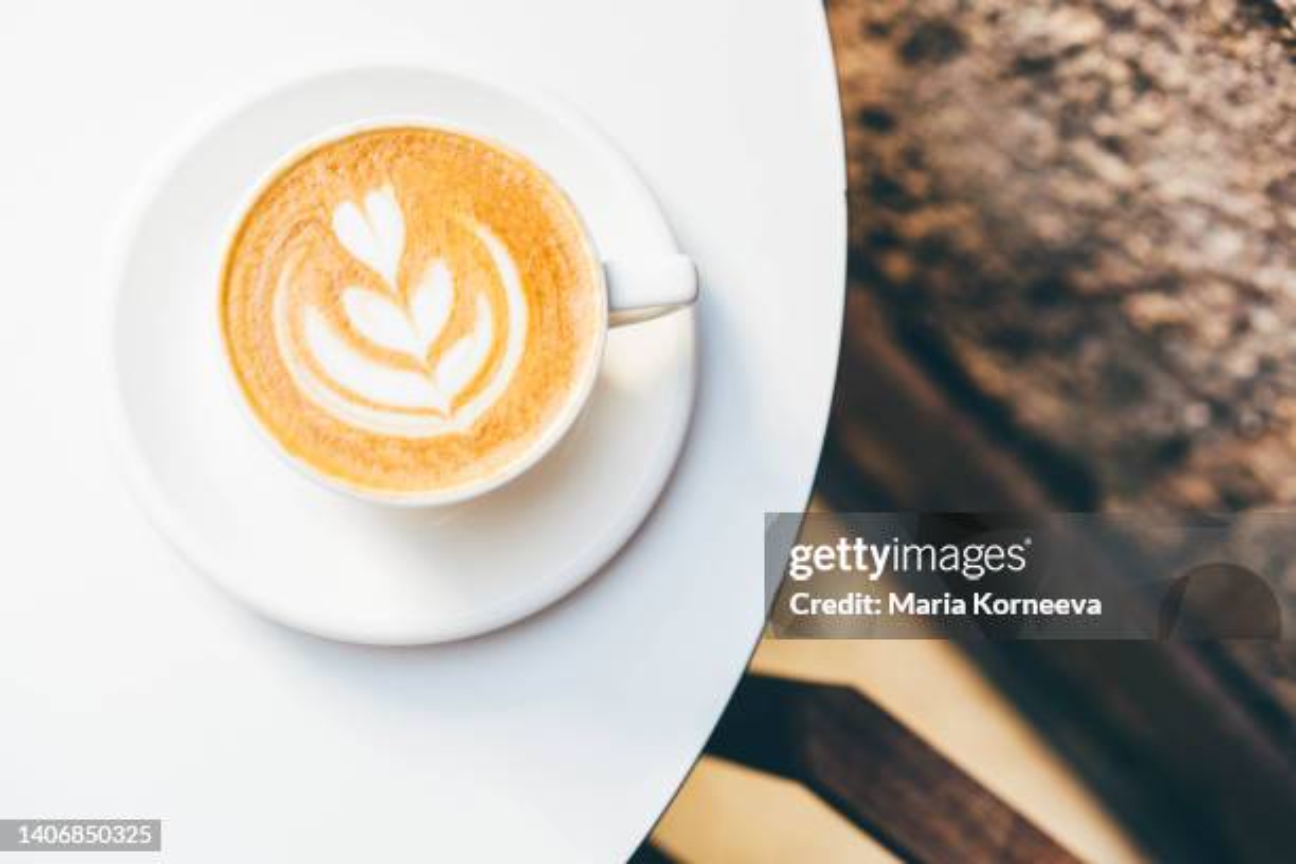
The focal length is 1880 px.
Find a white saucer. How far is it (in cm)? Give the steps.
Position in the image: (325, 526)
Endpoints: (117, 250), (634, 526)
Size in the image = sqrt((634 - 117)**2 + (526 - 250)**2) = 586 px
Physical size ~ 15.2 cm
Depth = focal length * physical size / size in the image = 1880 * 15.2 / 586 = 48.8 cm
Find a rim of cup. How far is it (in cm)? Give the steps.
Position in the image: (553, 424)
Endpoints: (295, 149), (519, 475)
Size in the image = sqrt((519 - 295)**2 + (475 - 149)**2) = 396 px
Physical size ~ 9.8 cm
Depth = focal length * physical size / size in the image = 1880 * 9.8 / 396 = 46.5 cm
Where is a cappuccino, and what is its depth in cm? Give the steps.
Position in the image: (411, 308)
Endpoints: (221, 308), (602, 312)
Size in the image = sqrt((602 - 221)**2 + (312 - 308)**2) = 381 px
Physical size ~ 9.5 cm
Depth = focal length * physical size / size in the image = 1880 * 9.5 / 381 = 46.9 cm
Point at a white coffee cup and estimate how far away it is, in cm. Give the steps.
Position in the image: (613, 308)
Endpoints: (223, 342), (693, 299)
Size in the image = sqrt((693 - 223)**2 + (342 - 299)**2) = 472 px
Physical size ~ 11.7 cm
Depth = focal length * physical size / size in the image = 1880 * 11.7 / 472 = 46.6 cm
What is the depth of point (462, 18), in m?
0.500
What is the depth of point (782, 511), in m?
0.499
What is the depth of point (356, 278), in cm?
46.7
